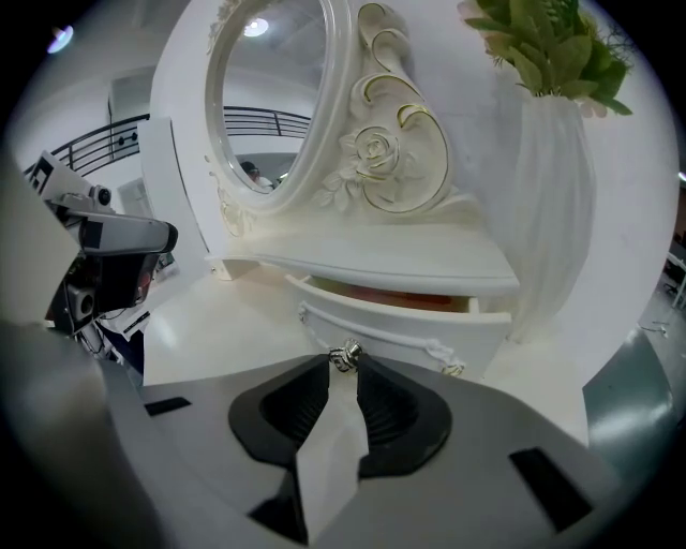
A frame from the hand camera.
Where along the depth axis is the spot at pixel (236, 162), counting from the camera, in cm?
Approx. 37.5 cm
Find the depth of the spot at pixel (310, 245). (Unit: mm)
Approx. 221 mm
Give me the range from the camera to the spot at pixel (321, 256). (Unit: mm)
Approx. 168 mm
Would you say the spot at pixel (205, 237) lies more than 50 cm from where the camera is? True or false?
True
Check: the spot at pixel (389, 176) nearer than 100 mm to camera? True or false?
False
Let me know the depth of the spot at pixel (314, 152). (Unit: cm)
Approx. 20.6 cm
